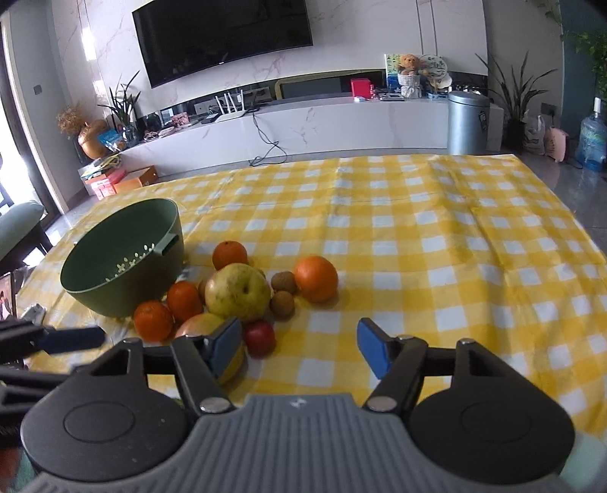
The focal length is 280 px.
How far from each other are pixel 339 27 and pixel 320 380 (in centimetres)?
193.4

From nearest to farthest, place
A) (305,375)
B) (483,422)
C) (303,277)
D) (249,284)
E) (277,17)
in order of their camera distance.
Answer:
(483,422) → (305,375) → (249,284) → (303,277) → (277,17)

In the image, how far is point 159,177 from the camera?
1969mm

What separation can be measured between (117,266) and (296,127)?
1509 millimetres

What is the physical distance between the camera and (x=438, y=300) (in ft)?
0.88

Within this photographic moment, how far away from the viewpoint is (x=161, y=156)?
1862 mm

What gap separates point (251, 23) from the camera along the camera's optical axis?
1.33 meters

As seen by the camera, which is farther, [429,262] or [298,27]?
[298,27]

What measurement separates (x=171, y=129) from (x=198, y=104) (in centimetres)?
27.8

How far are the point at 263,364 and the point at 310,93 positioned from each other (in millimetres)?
1919

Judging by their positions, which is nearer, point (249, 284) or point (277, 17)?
point (249, 284)

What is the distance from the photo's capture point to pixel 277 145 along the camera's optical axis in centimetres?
172.7

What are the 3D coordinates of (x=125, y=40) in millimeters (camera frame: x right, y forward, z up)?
(-1355, 1419, 1676)

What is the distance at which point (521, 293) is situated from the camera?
0.809 feet

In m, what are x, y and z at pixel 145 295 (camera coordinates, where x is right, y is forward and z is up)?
(-0.180, 0.299, -0.047)

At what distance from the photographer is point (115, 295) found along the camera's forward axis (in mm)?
269

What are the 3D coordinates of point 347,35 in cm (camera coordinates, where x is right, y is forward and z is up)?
(30.9, 138.9, 139.8)

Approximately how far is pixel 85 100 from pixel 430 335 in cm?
297.4

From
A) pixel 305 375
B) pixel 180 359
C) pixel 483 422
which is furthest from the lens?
pixel 305 375

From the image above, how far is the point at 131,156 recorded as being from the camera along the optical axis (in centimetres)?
188.8

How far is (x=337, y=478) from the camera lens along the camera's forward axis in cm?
3.6

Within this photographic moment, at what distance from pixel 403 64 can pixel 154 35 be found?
67.68 inches

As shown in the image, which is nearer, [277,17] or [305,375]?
[305,375]
